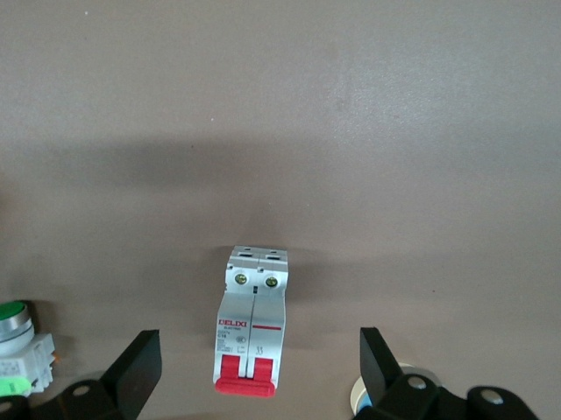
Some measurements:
Measured from the camera, the spot at pixel (530, 86) is 212 millimetres away.
Of the spot at pixel (294, 96) and the spot at pixel (538, 331), the one with the larger depth is the spot at pixel (538, 331).
From the viewpoint of this photo, the spot at pixel (437, 274) is 242 millimetres away.
